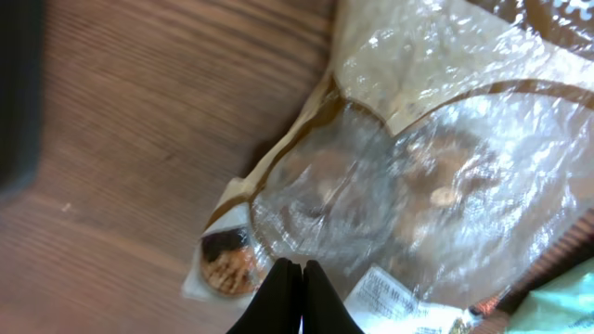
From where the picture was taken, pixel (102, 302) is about 220 mm away.
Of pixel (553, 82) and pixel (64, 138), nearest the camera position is pixel (553, 82).
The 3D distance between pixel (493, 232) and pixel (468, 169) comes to 28 mm.
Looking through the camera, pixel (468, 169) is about 111 mm away.
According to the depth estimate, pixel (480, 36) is 99 mm from the camera.
